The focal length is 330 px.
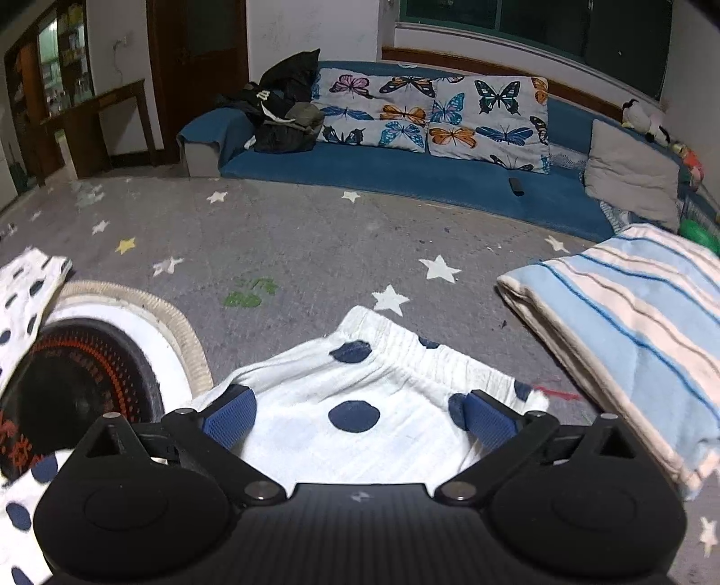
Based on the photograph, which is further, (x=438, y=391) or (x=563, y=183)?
(x=563, y=183)

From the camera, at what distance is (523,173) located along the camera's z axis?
128.3 centimetres

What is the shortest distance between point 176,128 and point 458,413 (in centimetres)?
281.9

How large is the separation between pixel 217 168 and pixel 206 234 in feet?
3.646

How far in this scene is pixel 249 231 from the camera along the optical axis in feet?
0.882

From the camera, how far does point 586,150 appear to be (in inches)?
49.94

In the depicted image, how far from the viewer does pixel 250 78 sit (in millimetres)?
1634

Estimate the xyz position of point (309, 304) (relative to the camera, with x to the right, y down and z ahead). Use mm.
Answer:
(-32, -4, 210)

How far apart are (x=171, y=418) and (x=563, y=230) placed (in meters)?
1.226

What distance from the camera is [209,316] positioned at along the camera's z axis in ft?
0.659

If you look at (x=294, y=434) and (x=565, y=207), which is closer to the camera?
(x=294, y=434)

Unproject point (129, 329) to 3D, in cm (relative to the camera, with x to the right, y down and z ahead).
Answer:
(-15.9, 1.2, 19.2)

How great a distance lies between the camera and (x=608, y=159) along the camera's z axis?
118.4 centimetres

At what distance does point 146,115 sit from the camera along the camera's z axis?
190.3 cm

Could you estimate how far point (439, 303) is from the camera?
21.4 cm

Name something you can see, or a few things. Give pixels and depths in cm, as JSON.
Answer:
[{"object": "folded blue-striped blanket", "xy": [630, 324], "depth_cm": 15.9}]

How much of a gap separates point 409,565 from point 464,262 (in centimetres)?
23.0

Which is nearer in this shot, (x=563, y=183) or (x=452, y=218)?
(x=452, y=218)
